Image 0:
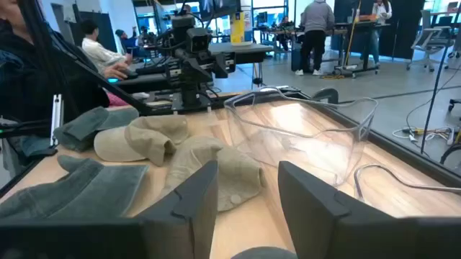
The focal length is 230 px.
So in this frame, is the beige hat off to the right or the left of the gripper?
left
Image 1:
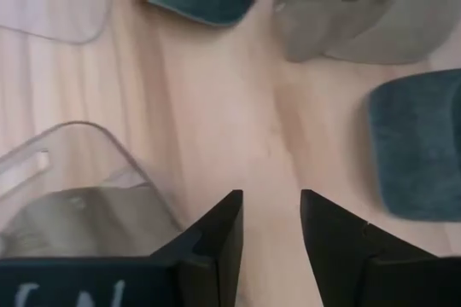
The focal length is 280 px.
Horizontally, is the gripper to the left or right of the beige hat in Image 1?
left
